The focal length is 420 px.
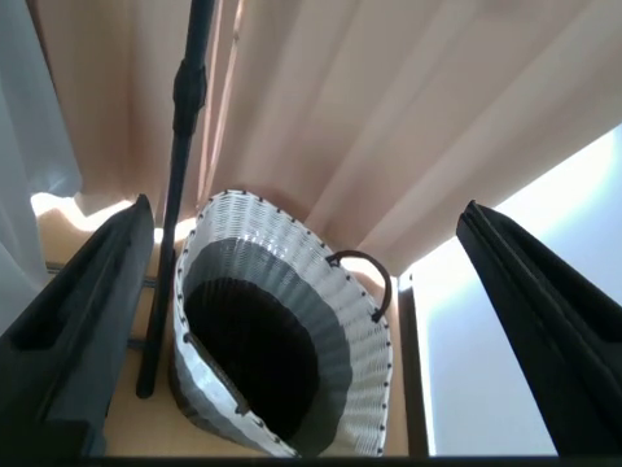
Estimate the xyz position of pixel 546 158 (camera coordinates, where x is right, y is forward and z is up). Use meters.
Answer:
(0.458, 0.859, 0.146)

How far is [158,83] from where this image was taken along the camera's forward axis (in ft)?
2.560

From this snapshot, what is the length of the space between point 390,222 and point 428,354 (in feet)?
1.154

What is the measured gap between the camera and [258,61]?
761mm

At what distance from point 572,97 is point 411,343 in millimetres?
688

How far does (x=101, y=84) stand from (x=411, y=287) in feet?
3.033

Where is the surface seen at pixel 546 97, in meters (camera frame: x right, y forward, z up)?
(0.397, 0.744, 0.230)

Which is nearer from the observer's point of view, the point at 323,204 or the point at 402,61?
the point at 402,61

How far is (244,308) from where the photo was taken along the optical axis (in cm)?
100.8

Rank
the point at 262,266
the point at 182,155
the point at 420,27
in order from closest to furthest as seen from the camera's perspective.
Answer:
the point at 182,155 → the point at 420,27 → the point at 262,266

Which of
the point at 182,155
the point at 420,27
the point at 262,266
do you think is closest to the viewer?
the point at 182,155

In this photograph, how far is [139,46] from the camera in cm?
70.9

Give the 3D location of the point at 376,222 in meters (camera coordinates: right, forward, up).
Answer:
(0.170, 1.128, 0.028)

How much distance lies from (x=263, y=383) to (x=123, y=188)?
23.83 inches

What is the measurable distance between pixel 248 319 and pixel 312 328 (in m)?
0.162

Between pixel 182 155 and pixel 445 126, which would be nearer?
pixel 182 155

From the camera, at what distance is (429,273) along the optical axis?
117.8cm

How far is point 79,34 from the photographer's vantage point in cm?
65.2

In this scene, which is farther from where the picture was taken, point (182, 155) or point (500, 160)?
point (500, 160)

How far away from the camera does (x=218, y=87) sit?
796mm

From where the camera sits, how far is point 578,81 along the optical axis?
713 mm

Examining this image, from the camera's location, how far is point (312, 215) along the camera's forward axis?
3.778ft

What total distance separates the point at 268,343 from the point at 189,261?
1.160 feet
